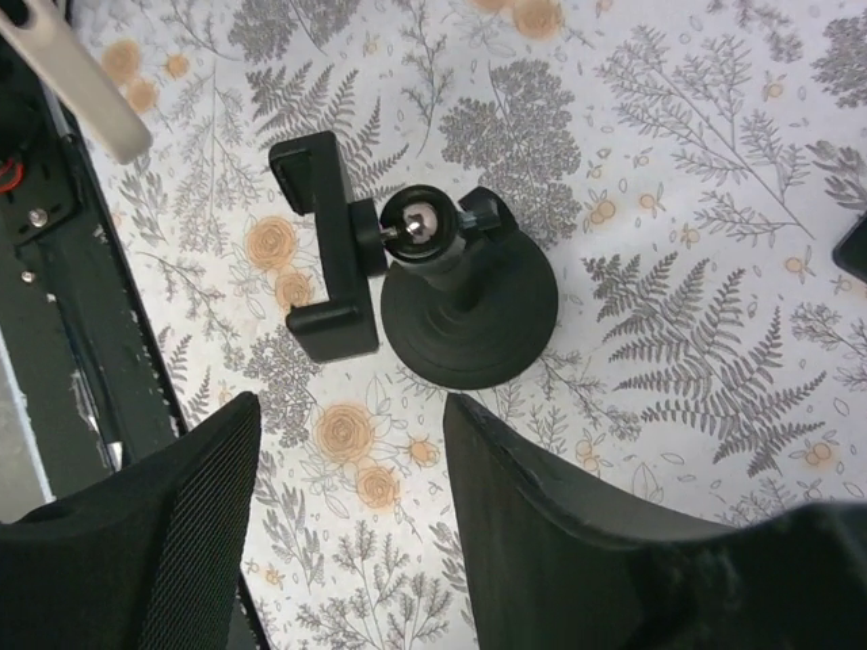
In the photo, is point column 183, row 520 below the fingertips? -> yes
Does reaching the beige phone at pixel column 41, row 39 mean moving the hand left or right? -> left
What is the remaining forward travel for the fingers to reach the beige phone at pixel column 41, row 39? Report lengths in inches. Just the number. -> 1.9
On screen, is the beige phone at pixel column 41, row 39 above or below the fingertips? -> above
